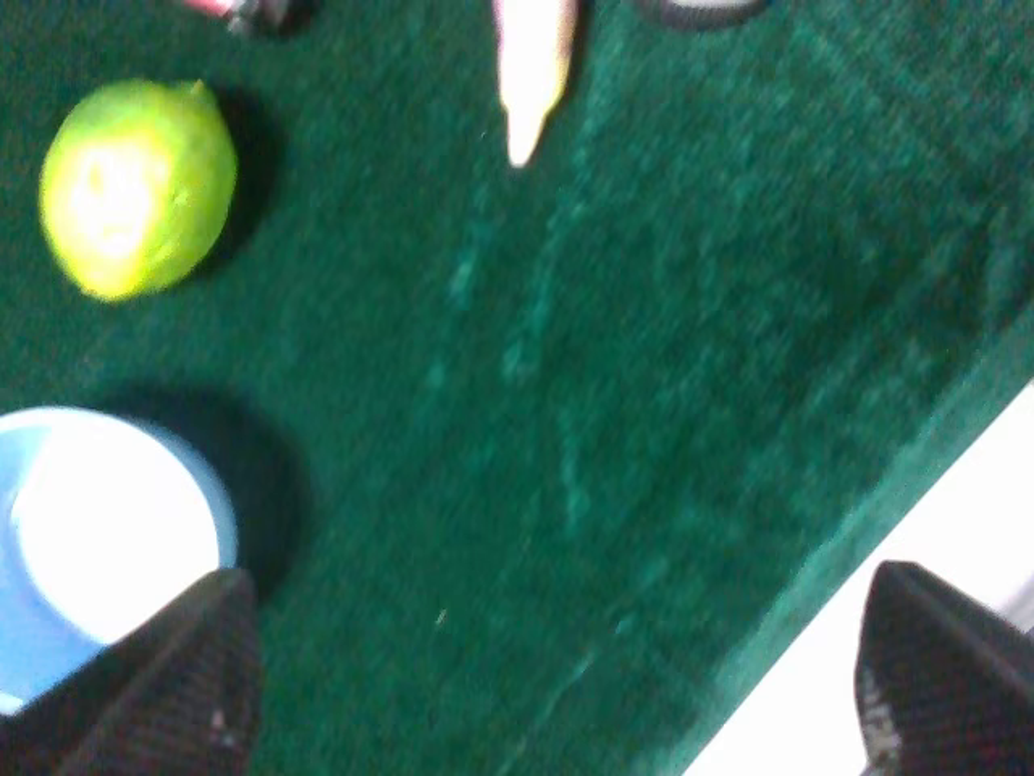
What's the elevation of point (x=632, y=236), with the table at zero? Its height is 0.0 centimetres.
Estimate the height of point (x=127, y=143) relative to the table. It's 5.3 centimetres up.
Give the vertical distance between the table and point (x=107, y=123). Its height is 5.2 centimetres.
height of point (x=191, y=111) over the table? Its height is 3.7 centimetres.
